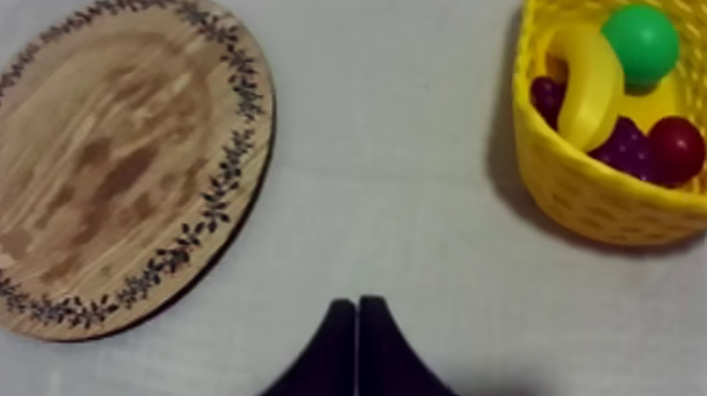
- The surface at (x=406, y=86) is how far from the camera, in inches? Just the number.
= 14.7
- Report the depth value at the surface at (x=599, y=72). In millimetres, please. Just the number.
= 294
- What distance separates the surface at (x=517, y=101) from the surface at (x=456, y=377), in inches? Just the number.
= 6.3
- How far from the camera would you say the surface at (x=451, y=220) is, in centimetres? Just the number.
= 32.9
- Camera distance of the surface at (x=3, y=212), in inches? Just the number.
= 13.6
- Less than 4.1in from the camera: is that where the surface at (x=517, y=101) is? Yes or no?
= no
